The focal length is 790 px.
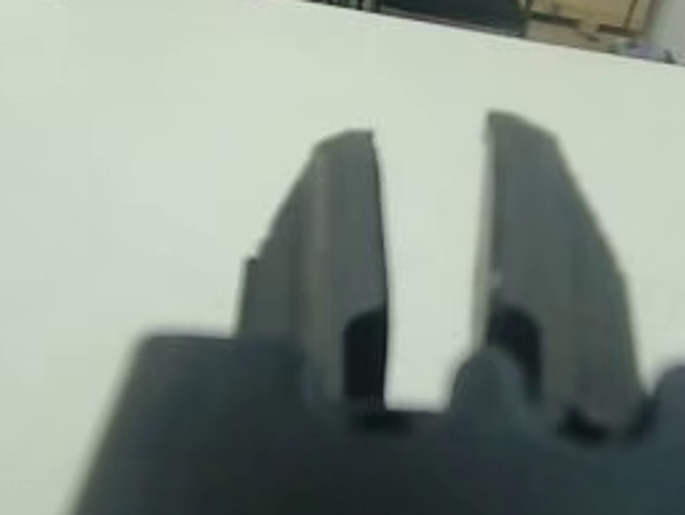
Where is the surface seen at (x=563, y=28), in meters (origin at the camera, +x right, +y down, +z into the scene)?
(0.892, -0.928, 3.058)

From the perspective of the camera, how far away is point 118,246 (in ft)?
0.942

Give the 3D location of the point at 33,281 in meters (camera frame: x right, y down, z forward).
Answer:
(-0.098, 0.007, 0.264)

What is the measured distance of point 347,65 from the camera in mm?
511

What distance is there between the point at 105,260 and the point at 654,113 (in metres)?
0.394

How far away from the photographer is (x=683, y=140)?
0.480 m

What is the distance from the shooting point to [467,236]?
1.088 feet

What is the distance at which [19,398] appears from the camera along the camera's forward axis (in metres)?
0.219

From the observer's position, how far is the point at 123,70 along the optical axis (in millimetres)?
437

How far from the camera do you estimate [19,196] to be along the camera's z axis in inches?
12.20

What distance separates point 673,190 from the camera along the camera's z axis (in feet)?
1.330

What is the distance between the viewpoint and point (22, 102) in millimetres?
384

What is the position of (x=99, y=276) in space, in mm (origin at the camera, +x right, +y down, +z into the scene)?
(-80, 6, 272)
